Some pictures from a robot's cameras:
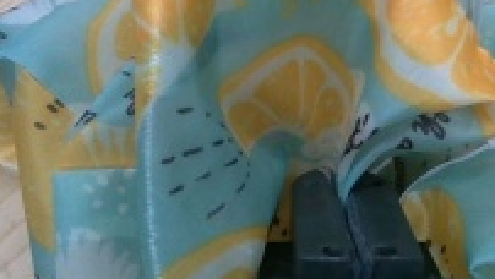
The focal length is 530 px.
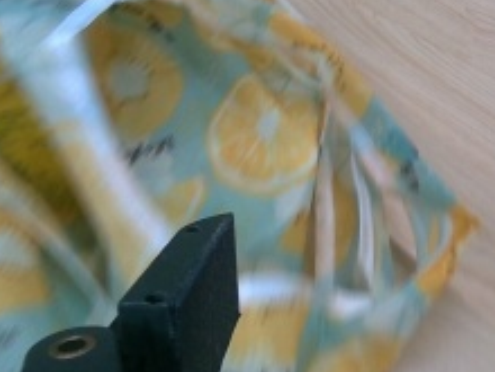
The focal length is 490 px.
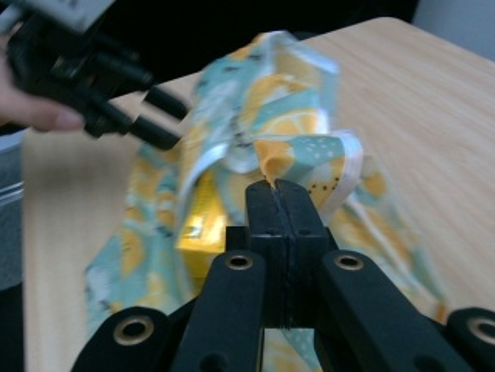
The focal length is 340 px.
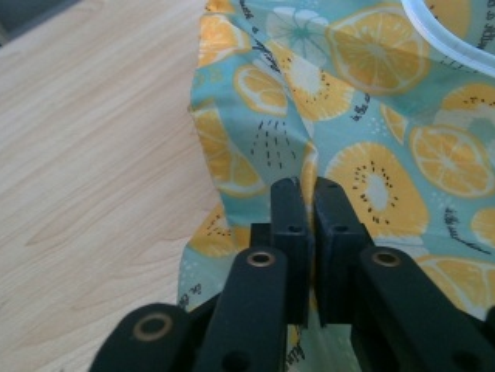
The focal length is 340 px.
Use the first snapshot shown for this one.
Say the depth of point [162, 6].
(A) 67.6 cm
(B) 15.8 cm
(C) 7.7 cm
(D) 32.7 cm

C

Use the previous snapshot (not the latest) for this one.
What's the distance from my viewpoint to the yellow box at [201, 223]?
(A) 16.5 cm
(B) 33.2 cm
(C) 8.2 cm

A

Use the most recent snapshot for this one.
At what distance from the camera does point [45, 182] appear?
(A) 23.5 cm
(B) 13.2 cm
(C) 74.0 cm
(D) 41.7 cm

A

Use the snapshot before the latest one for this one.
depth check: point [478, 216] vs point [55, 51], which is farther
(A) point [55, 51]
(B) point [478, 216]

B

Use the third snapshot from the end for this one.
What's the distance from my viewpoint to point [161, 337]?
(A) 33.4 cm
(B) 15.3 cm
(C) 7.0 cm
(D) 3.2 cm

C

